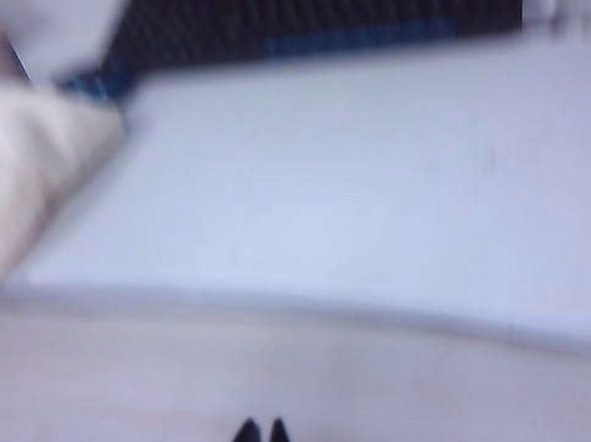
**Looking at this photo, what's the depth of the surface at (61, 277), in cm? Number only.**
40.4

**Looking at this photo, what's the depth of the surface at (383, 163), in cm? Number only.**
38.6

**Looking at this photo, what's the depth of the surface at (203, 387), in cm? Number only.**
36.6

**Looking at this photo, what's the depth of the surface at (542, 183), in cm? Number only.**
32.7

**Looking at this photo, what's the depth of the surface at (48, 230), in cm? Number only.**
44.9

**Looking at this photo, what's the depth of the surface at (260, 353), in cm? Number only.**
37.2

